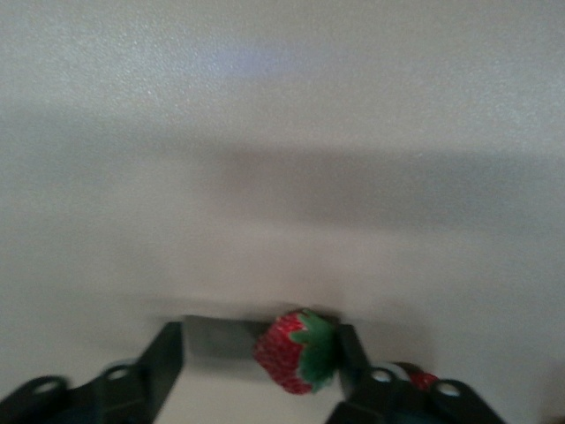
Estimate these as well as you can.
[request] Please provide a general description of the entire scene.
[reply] A red strawberry with a green leafy cap is situated between the two black fingers of a gripper at the bottom of the image. Another red item is partly hidden behind the right-hand finger. The remainder of the view is a plain, pale surface crossed by soft shadows.
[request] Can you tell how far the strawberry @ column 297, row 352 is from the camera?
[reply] 13.6 cm.
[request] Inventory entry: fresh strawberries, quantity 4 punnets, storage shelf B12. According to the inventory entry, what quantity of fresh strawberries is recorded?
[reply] The recorded quantity is 4 punnets.
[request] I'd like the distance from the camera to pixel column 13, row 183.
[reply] 14.0 cm.
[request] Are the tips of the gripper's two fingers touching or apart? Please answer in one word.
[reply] Apart
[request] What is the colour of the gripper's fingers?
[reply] The gripper's fingers are black.
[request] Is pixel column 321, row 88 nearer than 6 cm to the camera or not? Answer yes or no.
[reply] No.
